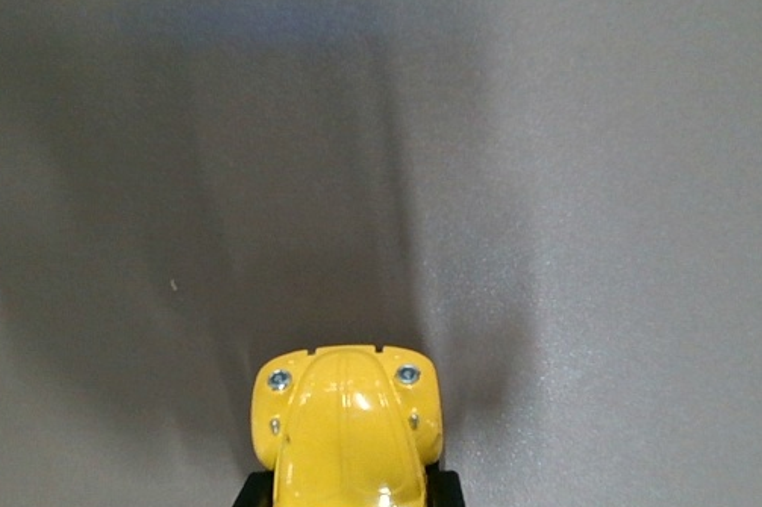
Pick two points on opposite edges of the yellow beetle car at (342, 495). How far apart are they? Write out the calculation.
Physical span ≈ 3.3 cm
Edges: (273, 495), (424, 495)
Apparent span = 424 - 273 = 151 px
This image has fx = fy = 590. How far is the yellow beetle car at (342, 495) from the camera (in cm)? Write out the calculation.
Depth = focal length * physical span / apparent span = 590 * 3.3 / 151 = 12.9 cm
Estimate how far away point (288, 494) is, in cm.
12.5
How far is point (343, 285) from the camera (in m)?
0.151
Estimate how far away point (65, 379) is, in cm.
15.6
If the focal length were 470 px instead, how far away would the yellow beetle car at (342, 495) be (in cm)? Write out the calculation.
Depth = focal length * physical span / apparent span = 470 * 3.3 / 151 = 10.3 cm
